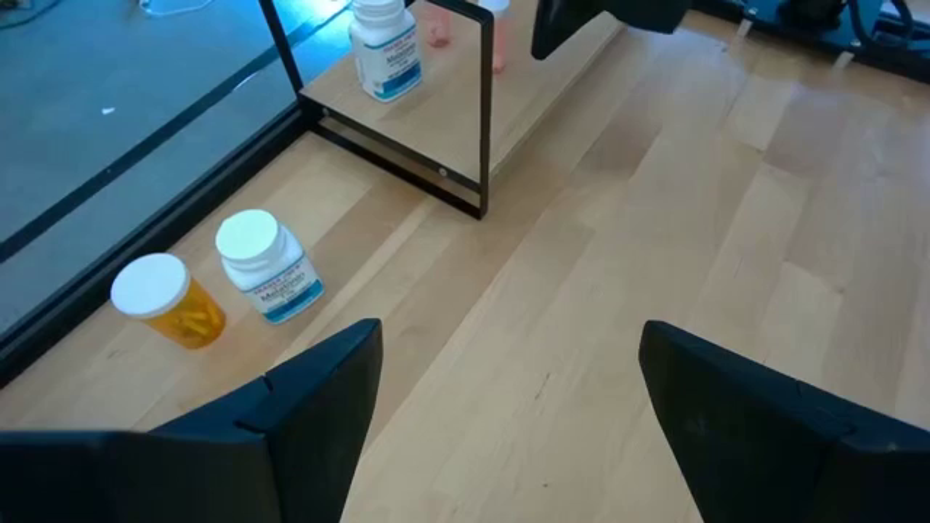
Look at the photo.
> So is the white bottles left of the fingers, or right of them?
Left
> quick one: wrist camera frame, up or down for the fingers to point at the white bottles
Up
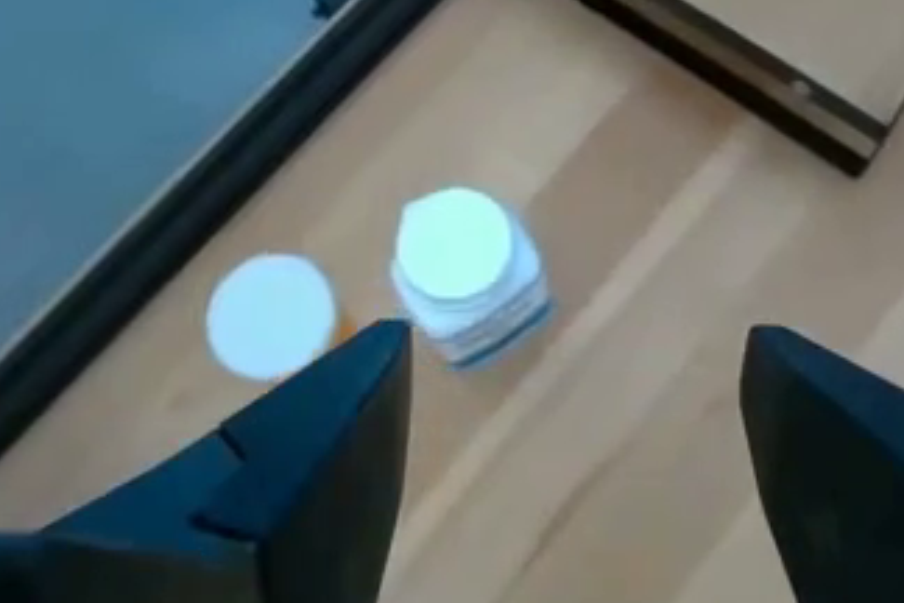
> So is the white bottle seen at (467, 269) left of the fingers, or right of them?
Left
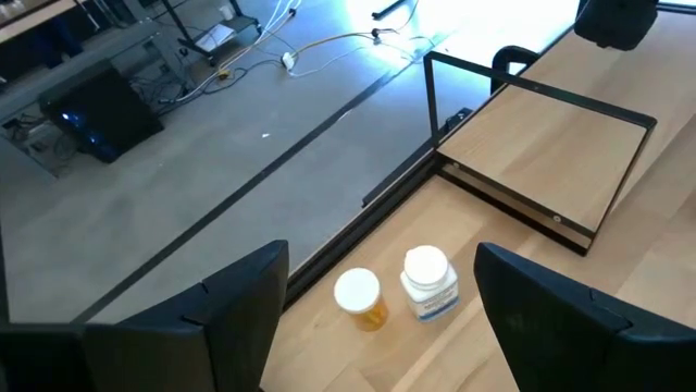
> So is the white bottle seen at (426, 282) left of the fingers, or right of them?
Right
